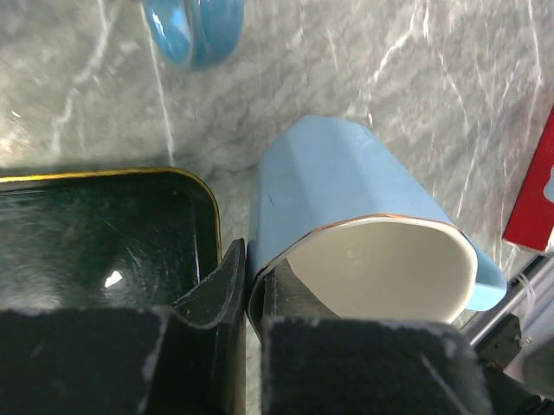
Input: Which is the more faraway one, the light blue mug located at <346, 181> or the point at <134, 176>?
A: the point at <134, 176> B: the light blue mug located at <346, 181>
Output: A
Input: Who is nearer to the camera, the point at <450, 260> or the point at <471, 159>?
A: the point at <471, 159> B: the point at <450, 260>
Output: B
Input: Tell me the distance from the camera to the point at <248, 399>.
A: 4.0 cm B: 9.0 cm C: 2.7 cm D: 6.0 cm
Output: B
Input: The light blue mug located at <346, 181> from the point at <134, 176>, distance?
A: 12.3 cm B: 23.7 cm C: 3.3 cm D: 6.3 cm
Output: A
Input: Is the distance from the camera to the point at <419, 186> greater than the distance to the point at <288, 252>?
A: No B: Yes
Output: B
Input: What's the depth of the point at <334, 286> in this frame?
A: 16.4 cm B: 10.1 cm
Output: A
